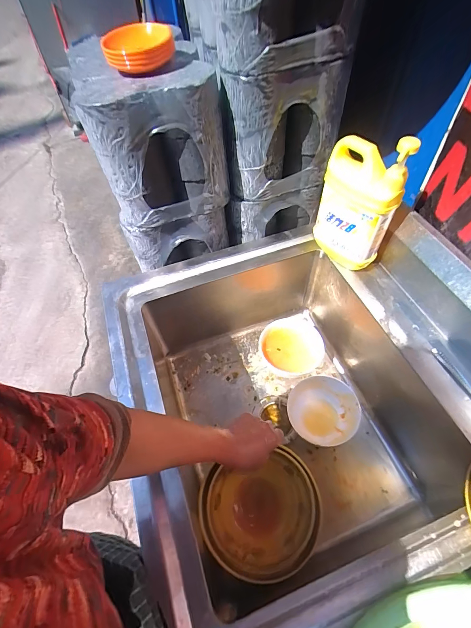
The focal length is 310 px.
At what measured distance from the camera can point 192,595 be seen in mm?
377

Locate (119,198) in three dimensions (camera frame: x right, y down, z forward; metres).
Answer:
(-0.212, -0.211, 0.569)

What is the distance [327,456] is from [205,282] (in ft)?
1.479

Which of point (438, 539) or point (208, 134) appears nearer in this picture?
point (438, 539)

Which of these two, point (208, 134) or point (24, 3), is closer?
point (208, 134)

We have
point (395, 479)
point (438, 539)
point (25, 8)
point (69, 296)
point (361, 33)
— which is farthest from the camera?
point (25, 8)

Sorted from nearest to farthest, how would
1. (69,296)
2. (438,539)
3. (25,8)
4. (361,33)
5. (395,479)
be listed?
1. (438,539)
2. (361,33)
3. (395,479)
4. (69,296)
5. (25,8)

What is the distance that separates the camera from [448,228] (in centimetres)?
52.2

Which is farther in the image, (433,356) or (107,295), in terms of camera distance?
(107,295)

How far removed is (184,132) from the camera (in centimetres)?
50.1

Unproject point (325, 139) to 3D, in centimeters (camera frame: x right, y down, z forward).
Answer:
(16.7, -32.3, 57.9)

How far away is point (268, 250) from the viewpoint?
69.5cm

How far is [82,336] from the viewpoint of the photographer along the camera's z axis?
1.541m

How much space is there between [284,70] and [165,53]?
183 mm

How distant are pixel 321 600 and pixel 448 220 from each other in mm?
572

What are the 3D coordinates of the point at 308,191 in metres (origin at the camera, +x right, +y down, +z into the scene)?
(0.155, -0.259, 0.662)

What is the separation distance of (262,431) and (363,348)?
353 millimetres

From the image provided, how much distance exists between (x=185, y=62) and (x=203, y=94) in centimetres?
8.6

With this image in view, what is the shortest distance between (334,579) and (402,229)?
0.543 m

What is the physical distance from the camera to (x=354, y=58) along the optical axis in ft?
1.601

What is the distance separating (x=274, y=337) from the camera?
76.8 centimetres

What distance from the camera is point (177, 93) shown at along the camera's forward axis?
0.460 meters

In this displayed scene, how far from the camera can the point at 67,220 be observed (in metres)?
2.000
